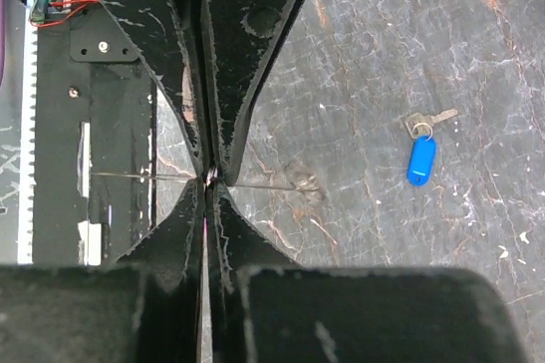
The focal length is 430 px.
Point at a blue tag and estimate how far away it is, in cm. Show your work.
Pixel: (422, 157)
Endpoints: (416, 184), (427, 136)
Size in pixels = √((427 - 416)² + (184 - 136)²) = 49 px
Actual size ≈ 4.7 cm
Distance = focal length · actual size / size in pixels = 430 · 4.7 / 49 = 41.2 cm
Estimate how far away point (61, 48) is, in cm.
42.0
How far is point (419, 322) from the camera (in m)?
0.030
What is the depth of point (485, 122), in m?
0.413
